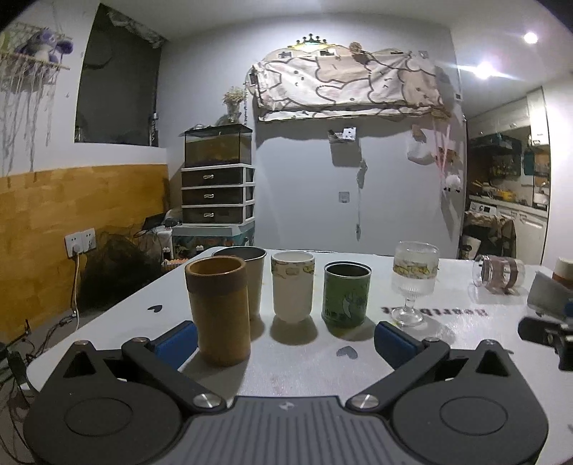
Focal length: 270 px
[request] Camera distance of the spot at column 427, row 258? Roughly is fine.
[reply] It's about 34cm away.
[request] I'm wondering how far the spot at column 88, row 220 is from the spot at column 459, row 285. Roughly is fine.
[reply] roughly 129cm
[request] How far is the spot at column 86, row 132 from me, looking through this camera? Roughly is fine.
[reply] Roughly 83cm.
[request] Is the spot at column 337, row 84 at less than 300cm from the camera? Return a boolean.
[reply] True
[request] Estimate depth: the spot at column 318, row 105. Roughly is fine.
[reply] About 112cm from the camera.
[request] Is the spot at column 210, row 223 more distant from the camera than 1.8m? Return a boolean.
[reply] False
